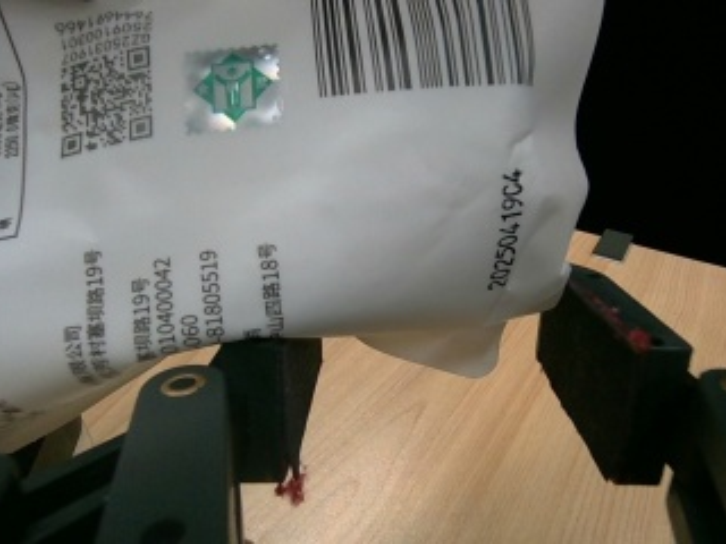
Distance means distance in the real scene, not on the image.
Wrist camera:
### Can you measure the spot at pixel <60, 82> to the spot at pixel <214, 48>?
2.0 centimetres

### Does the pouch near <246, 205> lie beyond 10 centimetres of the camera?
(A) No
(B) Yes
A

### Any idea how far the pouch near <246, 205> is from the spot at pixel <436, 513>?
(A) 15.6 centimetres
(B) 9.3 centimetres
A

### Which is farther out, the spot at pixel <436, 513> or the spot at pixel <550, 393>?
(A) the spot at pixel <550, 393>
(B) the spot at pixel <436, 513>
A

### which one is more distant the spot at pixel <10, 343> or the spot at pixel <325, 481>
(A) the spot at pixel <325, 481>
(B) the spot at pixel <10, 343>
A

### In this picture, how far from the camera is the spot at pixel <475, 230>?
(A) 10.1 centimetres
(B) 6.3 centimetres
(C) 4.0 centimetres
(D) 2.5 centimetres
B

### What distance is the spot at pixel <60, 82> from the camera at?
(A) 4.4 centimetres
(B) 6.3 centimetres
B

